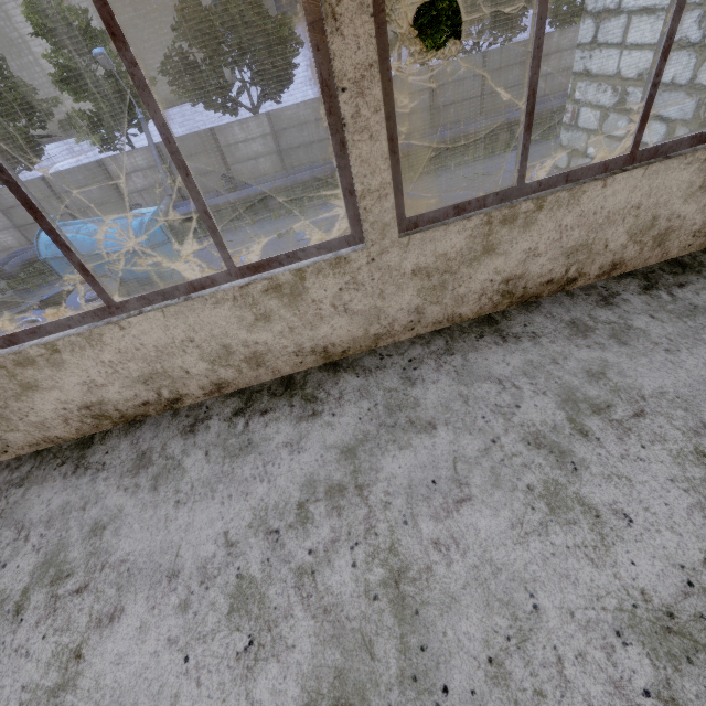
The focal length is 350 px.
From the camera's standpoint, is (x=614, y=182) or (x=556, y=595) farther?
(x=614, y=182)

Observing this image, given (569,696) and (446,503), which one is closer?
(569,696)

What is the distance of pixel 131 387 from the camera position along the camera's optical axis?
239 cm

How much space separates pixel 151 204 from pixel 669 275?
22910 mm

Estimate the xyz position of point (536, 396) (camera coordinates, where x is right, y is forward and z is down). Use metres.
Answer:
(1.08, 2.08, 0.26)

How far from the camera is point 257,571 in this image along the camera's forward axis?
1694mm

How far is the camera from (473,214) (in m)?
2.13

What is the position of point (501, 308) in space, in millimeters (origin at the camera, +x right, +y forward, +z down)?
(1115, 2652, -336)

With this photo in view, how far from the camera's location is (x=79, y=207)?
739 inches

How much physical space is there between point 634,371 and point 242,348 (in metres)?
2.42

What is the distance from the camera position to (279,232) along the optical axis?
15.5 meters

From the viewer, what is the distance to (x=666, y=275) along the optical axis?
8.47 feet

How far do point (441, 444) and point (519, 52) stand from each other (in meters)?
24.5

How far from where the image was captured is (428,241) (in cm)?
215

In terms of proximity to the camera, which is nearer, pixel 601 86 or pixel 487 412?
pixel 487 412

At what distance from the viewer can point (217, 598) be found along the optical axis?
1646mm

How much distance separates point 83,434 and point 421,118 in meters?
22.6

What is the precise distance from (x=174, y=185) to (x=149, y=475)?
2131cm

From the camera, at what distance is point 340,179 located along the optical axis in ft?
6.04

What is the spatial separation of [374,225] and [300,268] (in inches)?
19.5

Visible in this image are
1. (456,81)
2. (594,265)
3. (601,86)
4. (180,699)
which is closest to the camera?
(180,699)

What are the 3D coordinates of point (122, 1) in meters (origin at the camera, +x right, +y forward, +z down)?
(-38.20, 58.62, -58.35)

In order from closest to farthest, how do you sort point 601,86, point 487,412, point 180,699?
point 180,699, point 487,412, point 601,86
